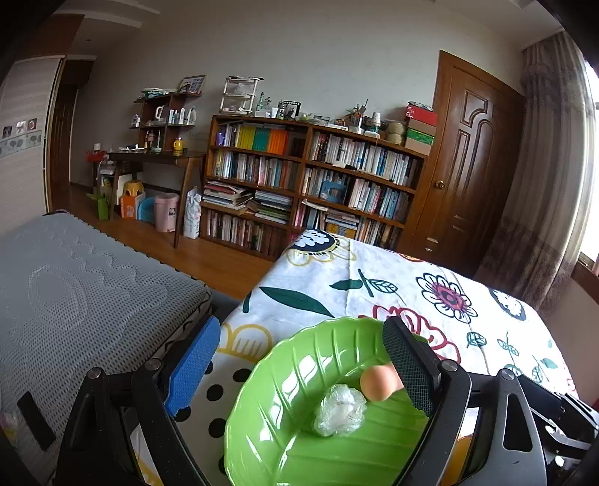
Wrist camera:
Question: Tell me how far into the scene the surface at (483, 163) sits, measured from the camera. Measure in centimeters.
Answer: The surface at (483, 163) sits about 130.3 cm away.

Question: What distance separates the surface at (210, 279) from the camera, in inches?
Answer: About 57.4 in.

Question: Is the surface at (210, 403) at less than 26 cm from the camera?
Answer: Yes.

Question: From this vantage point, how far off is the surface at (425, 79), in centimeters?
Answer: Roughly 116.9 cm from the viewpoint.

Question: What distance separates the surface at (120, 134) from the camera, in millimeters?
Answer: Maybe 1904 mm.

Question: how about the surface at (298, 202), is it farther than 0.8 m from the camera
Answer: Yes.

